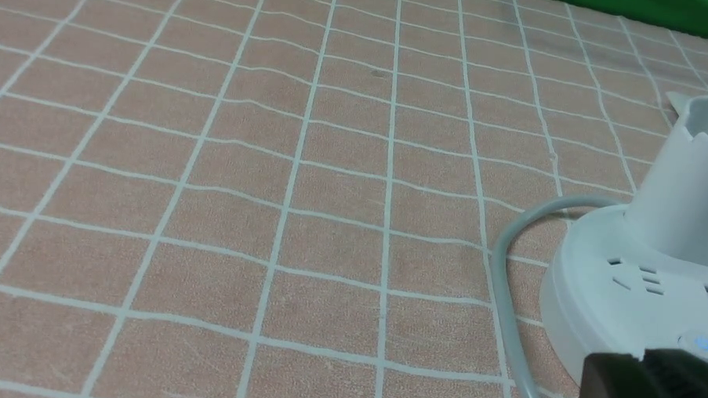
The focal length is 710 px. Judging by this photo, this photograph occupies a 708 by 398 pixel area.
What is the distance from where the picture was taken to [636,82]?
539 mm

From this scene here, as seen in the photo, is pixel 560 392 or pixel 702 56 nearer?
pixel 560 392

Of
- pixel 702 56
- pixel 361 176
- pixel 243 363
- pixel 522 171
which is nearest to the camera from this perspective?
pixel 243 363

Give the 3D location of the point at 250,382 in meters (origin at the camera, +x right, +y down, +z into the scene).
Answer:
(-0.037, 0.066, 0.253)

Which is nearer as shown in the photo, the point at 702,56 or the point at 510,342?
the point at 510,342

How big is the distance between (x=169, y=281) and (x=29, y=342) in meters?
0.055

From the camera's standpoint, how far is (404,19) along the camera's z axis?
0.539 m

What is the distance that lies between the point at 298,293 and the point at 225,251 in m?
0.038

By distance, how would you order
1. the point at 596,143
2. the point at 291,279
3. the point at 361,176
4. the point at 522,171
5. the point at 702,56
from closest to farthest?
the point at 291,279
the point at 361,176
the point at 522,171
the point at 596,143
the point at 702,56

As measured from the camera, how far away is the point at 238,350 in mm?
263

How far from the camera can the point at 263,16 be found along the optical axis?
493mm

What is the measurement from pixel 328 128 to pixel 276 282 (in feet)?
0.421

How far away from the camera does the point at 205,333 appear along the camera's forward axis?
0.876 feet

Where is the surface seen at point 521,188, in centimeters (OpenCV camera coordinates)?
(9.2, -0.6, 38.8)

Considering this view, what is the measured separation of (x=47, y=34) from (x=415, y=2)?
0.280m

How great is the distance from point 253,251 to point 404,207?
8.6 cm

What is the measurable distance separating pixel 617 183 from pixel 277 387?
0.839 ft

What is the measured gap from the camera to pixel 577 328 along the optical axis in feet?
0.919

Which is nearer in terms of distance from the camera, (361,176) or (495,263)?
(495,263)

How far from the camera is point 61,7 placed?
1.455 ft

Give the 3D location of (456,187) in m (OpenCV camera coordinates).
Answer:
(0.055, -0.006, 0.377)

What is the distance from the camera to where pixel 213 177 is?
341 mm

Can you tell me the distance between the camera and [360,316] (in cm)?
28.8
